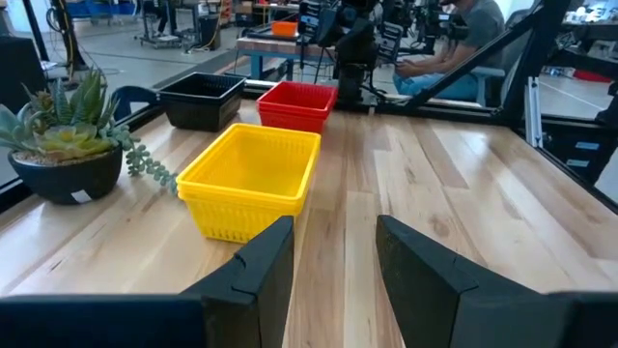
> What is the position of the small potted green plant expressed in the camera frame? Axes: x right, y down, z forward. Answer in meters.
-0.247, -0.036, 0.314
